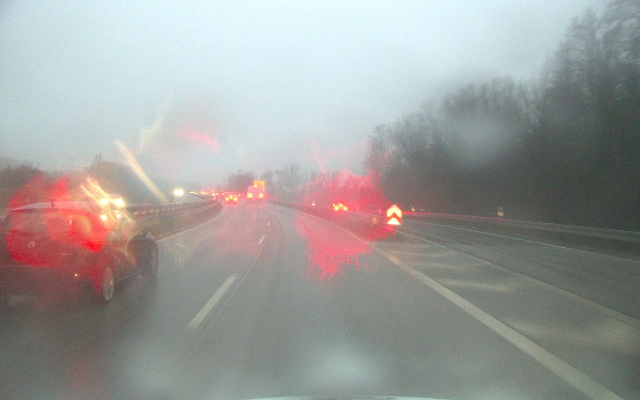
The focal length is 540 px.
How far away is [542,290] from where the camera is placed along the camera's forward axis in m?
8.89

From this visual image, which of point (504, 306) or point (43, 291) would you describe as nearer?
point (43, 291)

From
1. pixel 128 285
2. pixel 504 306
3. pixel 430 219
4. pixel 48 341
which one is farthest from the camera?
pixel 430 219

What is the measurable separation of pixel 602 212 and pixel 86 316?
24.6 metres

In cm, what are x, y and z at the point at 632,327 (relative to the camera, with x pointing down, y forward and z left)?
(150, 649, -370)

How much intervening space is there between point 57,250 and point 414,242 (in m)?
16.3

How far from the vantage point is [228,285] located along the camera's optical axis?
31.3 feet

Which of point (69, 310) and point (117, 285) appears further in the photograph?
point (117, 285)

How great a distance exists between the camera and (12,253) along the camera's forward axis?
597 centimetres

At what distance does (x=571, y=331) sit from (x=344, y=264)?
15101 mm

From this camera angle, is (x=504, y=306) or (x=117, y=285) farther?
(x=117, y=285)

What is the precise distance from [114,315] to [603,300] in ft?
22.1

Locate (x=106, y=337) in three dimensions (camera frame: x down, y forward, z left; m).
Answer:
(1.48, 5.91, 2.40)

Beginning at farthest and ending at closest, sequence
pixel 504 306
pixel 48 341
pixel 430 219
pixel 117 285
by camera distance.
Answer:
pixel 430 219
pixel 117 285
pixel 504 306
pixel 48 341

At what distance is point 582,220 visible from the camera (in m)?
27.7

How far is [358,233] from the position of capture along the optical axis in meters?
21.2

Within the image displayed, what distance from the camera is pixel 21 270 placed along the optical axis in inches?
227

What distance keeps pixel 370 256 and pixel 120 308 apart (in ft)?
47.7

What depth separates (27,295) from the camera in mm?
5938

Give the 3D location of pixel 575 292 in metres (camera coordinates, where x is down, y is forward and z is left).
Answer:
(1.46, 8.65, -4.03)

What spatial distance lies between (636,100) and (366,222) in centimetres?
4177

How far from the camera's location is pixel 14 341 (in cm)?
552

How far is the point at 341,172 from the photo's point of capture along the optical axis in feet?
69.5
